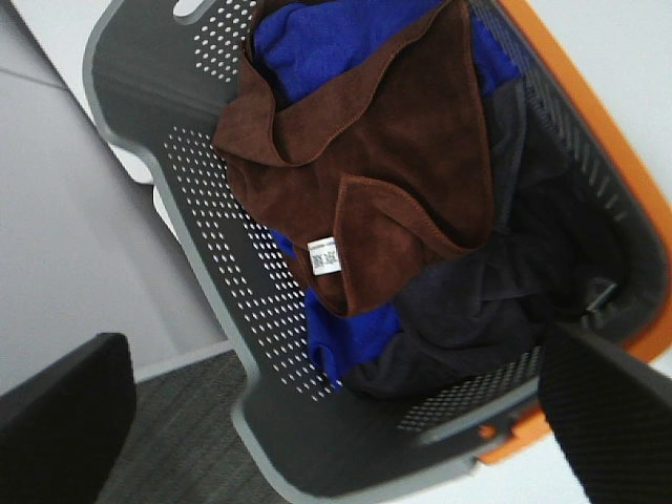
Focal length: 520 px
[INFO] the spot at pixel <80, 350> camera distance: 10.6 cm
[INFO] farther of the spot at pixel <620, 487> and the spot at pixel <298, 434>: the spot at pixel <298, 434>
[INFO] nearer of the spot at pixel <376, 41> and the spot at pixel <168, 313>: the spot at pixel <376, 41>
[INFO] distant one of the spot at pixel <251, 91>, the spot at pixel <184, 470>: the spot at pixel <184, 470>
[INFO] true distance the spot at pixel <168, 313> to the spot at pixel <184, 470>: 107.5 cm
